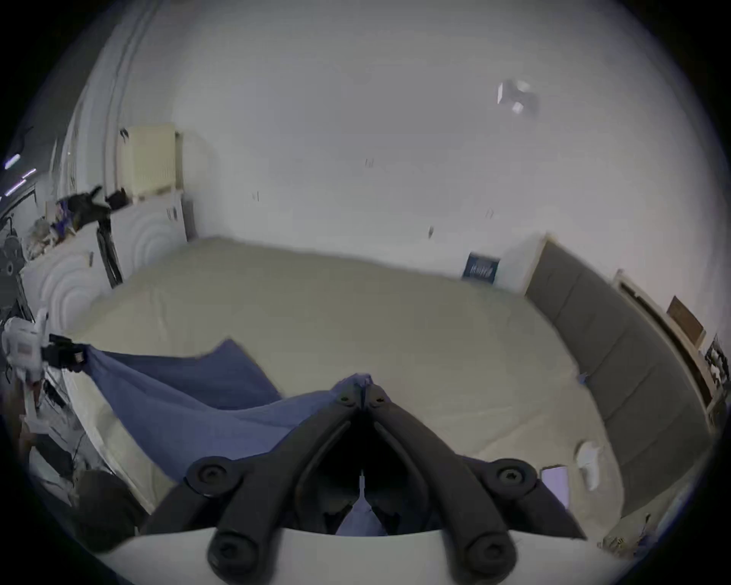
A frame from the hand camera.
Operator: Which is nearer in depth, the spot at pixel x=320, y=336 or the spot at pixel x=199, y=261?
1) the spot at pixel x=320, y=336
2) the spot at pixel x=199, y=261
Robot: 1)
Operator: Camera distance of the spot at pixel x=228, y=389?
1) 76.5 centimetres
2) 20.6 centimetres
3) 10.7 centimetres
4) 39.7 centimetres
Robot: 4)
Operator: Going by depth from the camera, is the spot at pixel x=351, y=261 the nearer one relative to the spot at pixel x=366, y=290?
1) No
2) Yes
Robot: 1)
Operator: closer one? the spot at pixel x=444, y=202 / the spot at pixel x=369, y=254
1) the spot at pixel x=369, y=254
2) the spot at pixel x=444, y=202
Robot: 2)
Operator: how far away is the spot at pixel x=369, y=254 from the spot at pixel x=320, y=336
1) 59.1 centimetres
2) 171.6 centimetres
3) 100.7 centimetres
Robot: 1)
